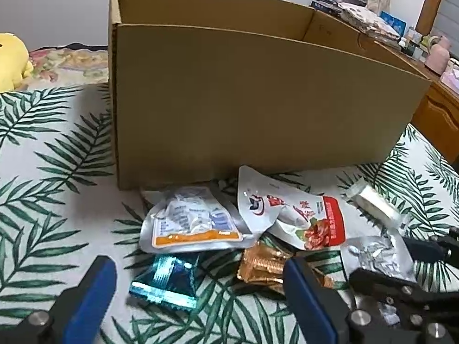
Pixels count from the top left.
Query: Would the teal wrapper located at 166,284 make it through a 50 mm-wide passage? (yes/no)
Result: Yes.
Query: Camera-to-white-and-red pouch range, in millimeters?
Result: I'd say 202 mm.
